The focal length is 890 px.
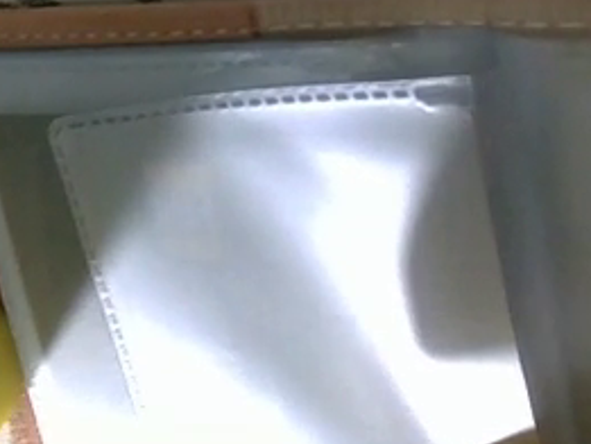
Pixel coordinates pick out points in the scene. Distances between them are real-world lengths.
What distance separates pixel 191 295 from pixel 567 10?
56 mm

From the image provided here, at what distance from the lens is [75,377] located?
129 mm

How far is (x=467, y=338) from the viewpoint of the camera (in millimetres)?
90

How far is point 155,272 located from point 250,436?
2.4 cm

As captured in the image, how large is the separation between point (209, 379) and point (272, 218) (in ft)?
0.092

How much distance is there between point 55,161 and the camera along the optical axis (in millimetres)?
112

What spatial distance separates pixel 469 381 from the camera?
9.2 centimetres

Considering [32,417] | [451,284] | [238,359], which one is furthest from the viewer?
[32,417]

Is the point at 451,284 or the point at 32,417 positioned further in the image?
the point at 32,417

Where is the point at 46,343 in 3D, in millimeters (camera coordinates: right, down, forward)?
(-36, 17, 129)

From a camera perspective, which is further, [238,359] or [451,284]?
[238,359]

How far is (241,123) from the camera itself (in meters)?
0.093

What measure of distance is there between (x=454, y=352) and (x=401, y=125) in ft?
0.081

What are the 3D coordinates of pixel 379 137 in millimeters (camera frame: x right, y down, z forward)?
(8, -8, 85)

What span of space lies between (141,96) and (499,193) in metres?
0.042

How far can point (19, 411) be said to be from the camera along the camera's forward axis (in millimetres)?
147

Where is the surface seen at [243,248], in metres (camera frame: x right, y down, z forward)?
(-0.006, 0.003, 0.100)

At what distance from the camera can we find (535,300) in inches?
3.32

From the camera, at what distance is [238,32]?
0.306 ft

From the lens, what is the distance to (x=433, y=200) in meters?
0.085

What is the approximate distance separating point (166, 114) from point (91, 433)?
59mm

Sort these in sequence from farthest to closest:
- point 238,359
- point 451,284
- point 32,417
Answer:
point 32,417, point 238,359, point 451,284
